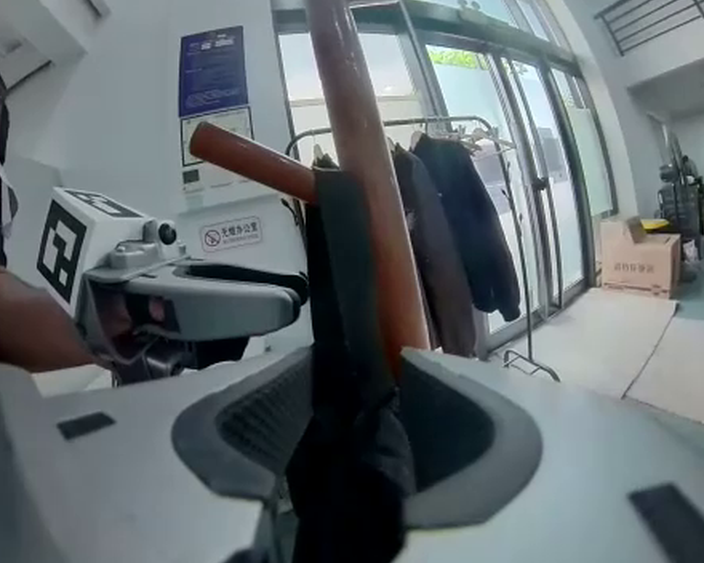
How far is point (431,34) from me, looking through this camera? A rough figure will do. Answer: 45 inches or so.
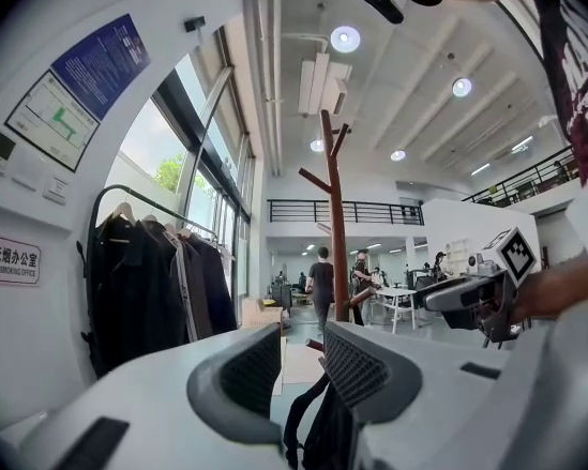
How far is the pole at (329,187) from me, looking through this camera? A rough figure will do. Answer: 15 inches or so.
